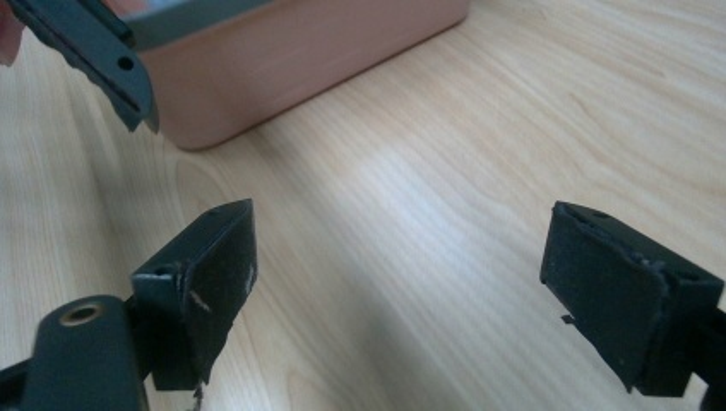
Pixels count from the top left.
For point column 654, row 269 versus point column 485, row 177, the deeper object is point column 485, row 177.
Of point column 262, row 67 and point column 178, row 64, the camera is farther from point column 262, row 67.
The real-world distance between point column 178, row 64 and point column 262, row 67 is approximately 0.045m.
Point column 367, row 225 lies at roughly 0.193m from the camera.
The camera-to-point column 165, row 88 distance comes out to 0.188m.
